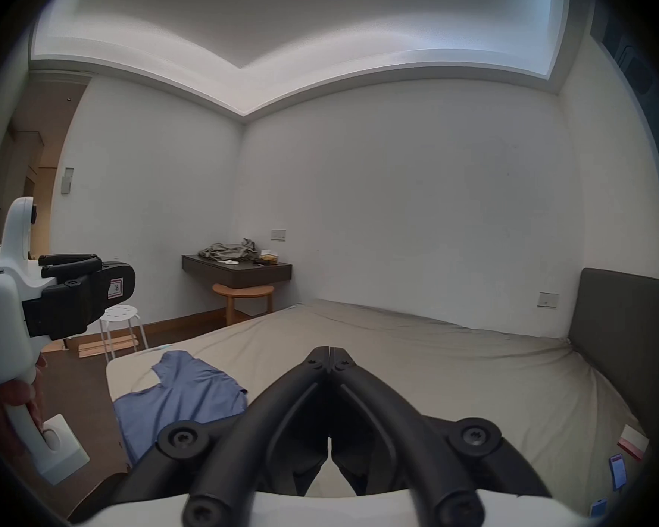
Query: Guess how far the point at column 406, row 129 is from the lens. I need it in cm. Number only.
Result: 130.1
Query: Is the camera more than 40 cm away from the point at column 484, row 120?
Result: yep
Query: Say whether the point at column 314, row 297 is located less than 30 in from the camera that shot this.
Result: nope
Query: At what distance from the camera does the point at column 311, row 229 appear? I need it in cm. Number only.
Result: 173.4
